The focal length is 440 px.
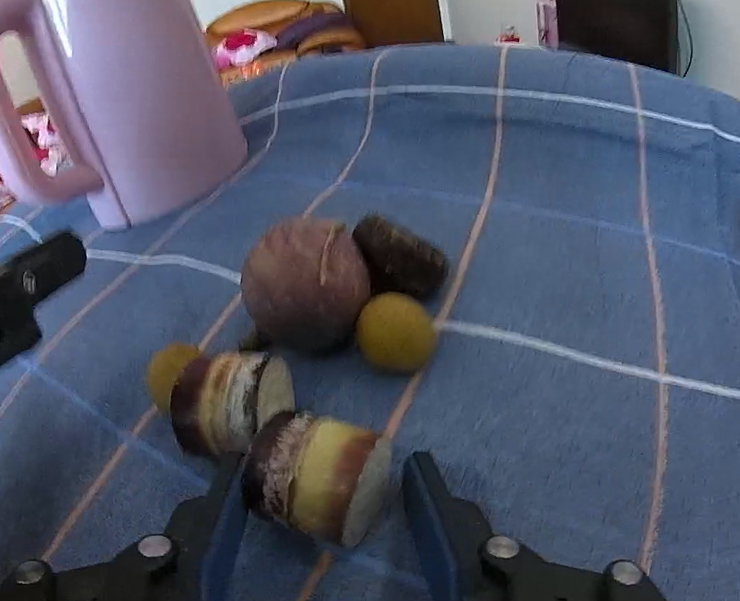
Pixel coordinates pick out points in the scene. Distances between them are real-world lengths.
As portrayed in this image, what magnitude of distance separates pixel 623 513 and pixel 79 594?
13.8 cm

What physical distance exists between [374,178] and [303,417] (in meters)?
0.178

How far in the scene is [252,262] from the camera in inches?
5.63

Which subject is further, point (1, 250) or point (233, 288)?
point (1, 250)

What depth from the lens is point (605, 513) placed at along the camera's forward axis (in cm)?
10.2

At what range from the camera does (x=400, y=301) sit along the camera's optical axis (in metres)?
0.146

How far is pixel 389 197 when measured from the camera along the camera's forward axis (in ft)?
0.775

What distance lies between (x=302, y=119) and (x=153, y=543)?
0.312 metres

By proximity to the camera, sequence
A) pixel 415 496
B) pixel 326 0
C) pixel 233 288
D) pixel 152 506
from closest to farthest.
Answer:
pixel 415 496 < pixel 152 506 < pixel 233 288 < pixel 326 0

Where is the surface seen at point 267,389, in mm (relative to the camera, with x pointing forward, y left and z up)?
(120, 29, -25)

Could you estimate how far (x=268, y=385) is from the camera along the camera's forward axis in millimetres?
120

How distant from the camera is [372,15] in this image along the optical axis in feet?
11.324

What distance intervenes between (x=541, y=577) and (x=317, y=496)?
55 millimetres

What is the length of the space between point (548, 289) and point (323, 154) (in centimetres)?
18.4

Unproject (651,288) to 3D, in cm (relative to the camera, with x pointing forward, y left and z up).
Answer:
(16.4, -12.6, 0.9)

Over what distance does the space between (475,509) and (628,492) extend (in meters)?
0.060

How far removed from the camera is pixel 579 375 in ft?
0.455

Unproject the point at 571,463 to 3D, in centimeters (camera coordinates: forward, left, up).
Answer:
(11.6, -6.3, -4.7)

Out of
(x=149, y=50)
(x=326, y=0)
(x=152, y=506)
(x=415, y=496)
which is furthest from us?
(x=326, y=0)

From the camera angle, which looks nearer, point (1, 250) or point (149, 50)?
point (149, 50)

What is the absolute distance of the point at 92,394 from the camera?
15.7 cm

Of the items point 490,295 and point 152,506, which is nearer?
point 152,506

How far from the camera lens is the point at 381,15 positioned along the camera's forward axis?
11.343 feet
